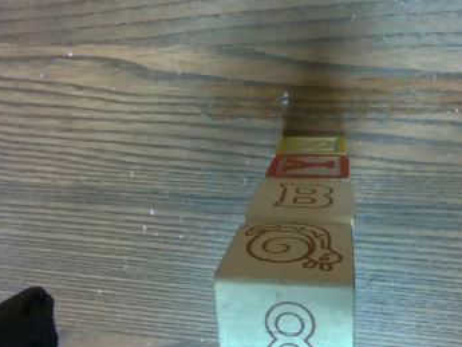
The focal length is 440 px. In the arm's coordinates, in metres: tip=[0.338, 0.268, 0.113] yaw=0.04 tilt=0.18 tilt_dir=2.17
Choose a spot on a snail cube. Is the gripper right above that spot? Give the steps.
Snail cube: pixel (284, 276)
Where the gripper would land: (281, 313)
Offset right in the image ≈ 0.000 m
Offset up in the image ≈ 0.010 m
Image right, in the arm's axes = (cos(yaw), sin(yaw)) = (cos(0.04), sin(0.04)) = (0.999, 0.040)
Image up, in the arm's axes = (-sin(yaw), cos(yaw)) = (-0.040, 0.999)
Move = offset right * image right + offset up * image up = 0.000 * (0.999, 0.040) + 0.010 * (-0.040, 0.999) = (0.000, 0.010) m
Goal = tip + move = (0.338, 0.268) + (0.000, 0.010) = (0.338, 0.278) m
Length of the move = sqrt(0.000^2 + 0.010^2) = 0.010 m
Lined up (within 0.02 m)? 0.010 < 0.02, so yes
